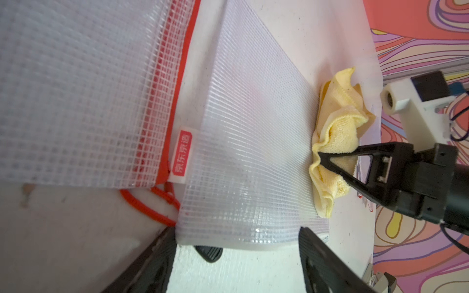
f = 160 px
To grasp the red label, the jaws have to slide left.
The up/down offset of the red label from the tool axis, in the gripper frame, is 3.7 cm up.
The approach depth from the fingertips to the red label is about 2.3 cm.
